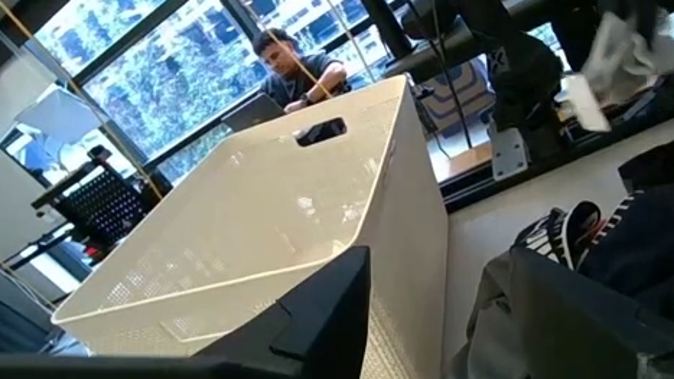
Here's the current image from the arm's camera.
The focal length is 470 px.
- How much further from the camera does the point at [139, 87] appear to be than the point at [570, 362] in centimeters? Number only.
= 365.5
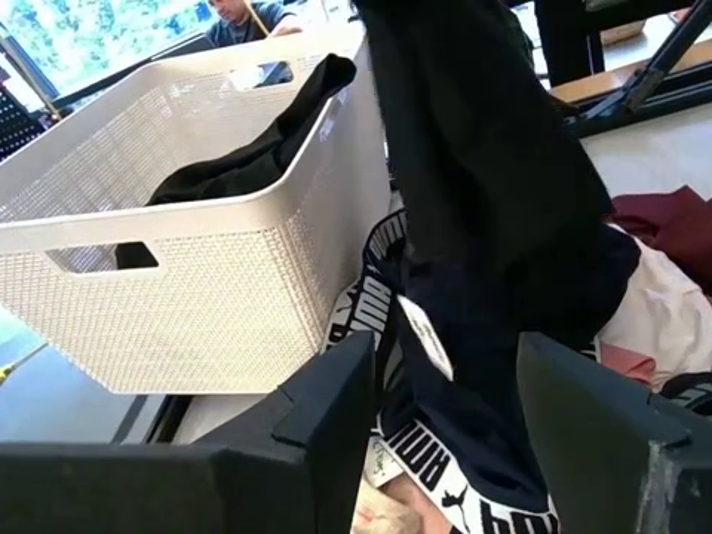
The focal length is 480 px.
- How much further from the camera does the point at [28, 263] appear to be than the point at [373, 485] in centimeters? Number only.
= 4.7
